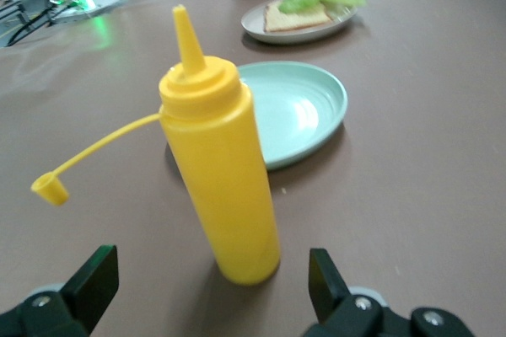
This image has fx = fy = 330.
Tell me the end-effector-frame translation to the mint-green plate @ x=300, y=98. Right: 3.4 in, up: 3.1 in, forward: 9.1 in.
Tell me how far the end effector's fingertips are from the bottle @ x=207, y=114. Approx. 2.9 in.
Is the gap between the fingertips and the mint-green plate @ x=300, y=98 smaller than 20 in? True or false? True.
